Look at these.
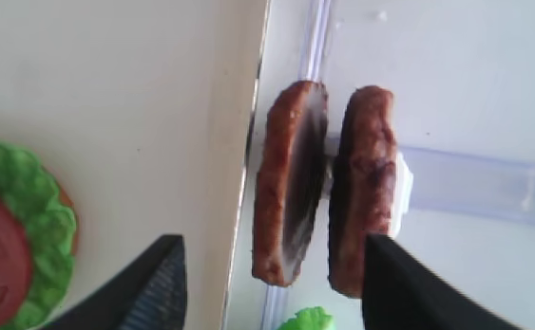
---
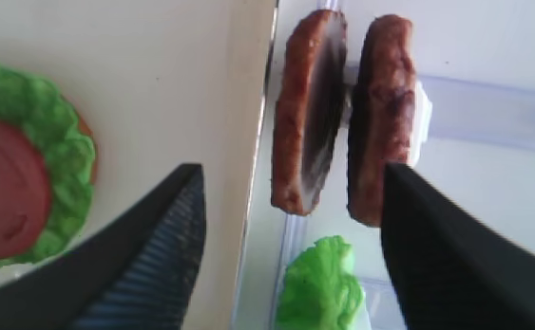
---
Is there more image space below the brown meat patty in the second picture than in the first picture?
Yes
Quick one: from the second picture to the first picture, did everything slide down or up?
Down
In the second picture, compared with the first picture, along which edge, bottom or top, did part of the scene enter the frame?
Bottom
